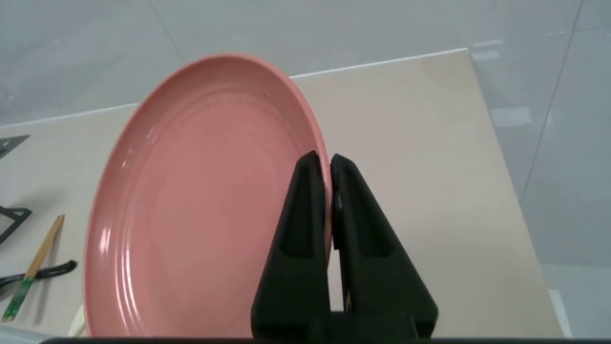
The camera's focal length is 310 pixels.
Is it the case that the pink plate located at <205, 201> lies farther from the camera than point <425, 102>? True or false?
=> false
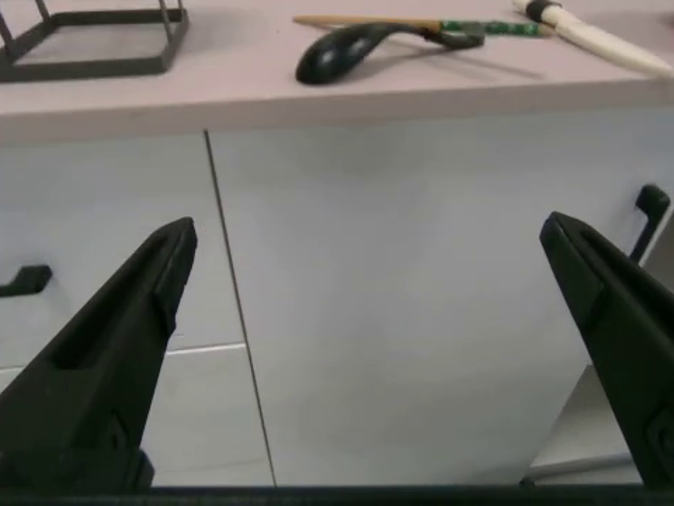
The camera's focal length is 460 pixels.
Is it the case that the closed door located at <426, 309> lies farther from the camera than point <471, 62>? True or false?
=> true
